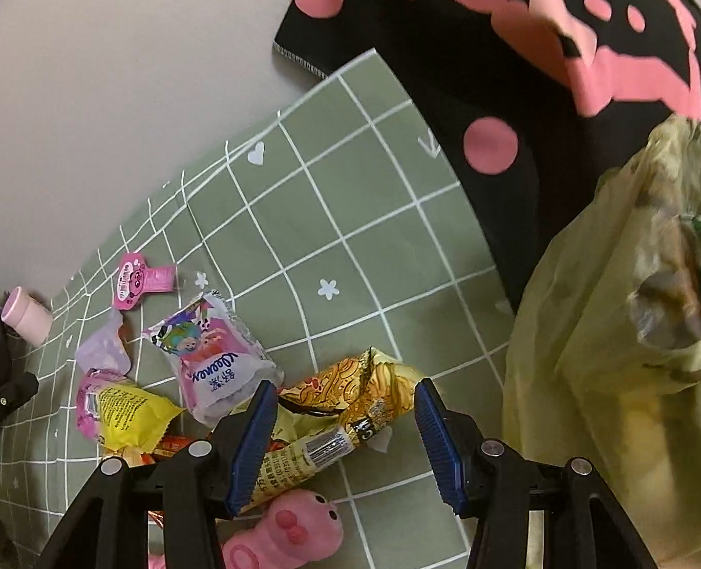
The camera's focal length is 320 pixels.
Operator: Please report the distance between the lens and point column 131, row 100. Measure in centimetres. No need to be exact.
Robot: About 18 cm
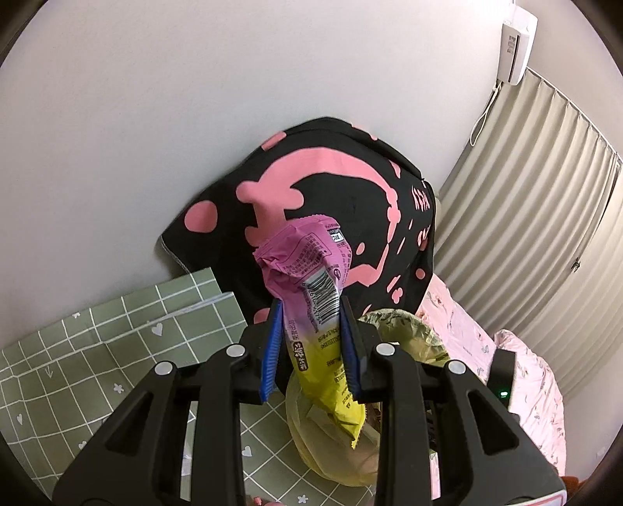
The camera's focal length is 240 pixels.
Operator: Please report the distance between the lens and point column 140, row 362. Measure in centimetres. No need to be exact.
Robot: About 20 cm
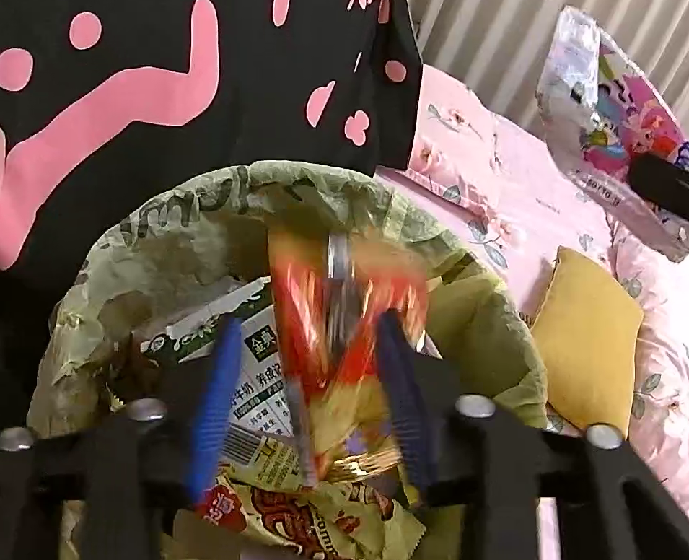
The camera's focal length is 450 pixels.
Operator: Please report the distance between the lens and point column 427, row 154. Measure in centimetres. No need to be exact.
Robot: About 91 cm
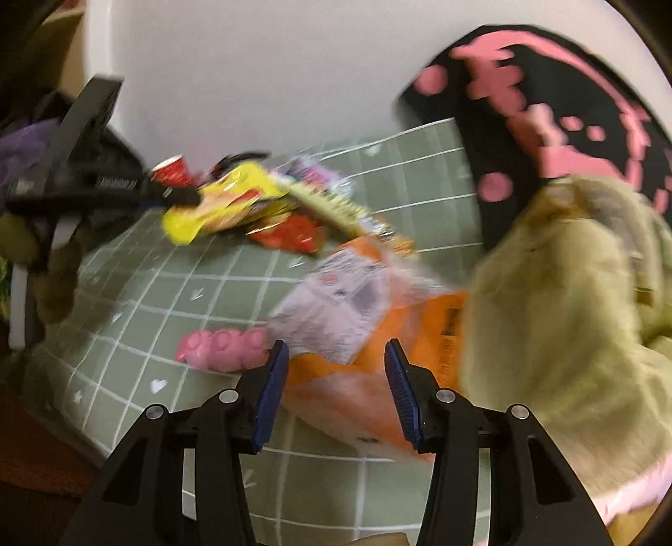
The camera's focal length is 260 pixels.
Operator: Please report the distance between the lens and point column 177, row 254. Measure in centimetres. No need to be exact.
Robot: About 31 cm
